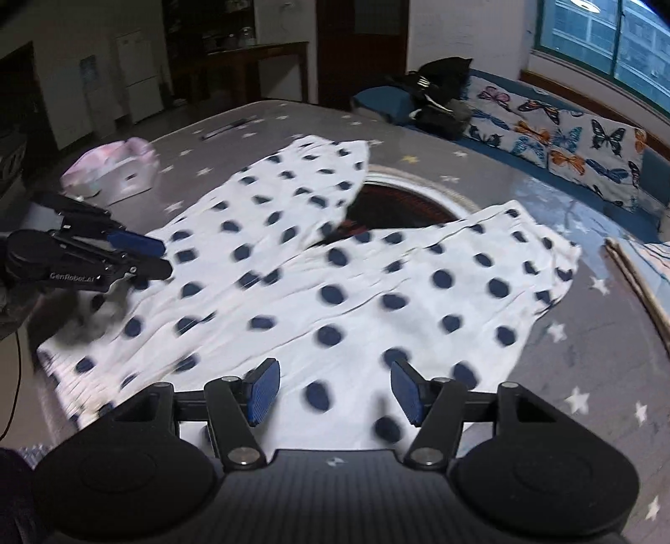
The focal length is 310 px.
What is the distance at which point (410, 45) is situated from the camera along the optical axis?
5.424 feet

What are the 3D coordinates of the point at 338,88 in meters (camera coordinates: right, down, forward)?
(0.034, -1.774, 2.357)

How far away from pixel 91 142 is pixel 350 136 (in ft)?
15.418

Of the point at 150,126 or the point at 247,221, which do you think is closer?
the point at 247,221

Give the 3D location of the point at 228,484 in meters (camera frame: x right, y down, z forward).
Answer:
(-0.020, 0.037, 0.048)

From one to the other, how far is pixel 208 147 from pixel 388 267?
440 millimetres

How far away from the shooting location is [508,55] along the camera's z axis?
129.4 cm

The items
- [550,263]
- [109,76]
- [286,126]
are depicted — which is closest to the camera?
[550,263]

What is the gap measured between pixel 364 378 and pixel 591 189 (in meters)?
1.713

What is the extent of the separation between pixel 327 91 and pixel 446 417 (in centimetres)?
297.8

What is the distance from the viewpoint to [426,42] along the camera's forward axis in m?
1.566

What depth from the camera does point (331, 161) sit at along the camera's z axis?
16.79 inches

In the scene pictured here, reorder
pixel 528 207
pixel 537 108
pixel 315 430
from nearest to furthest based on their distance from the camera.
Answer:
pixel 315 430 → pixel 528 207 → pixel 537 108

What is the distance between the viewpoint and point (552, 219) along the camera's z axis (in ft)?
1.149

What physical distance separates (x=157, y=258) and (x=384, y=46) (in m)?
2.540

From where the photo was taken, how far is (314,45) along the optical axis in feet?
6.899

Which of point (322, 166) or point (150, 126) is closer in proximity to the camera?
point (322, 166)

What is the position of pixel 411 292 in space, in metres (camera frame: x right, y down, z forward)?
(0.065, 0.004, 0.259)

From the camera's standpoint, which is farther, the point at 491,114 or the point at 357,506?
the point at 491,114

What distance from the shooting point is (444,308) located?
0.250 metres

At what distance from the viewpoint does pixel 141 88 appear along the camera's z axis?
10.044ft

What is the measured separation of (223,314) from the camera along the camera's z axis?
235 mm

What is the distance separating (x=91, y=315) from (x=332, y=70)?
2.822 metres
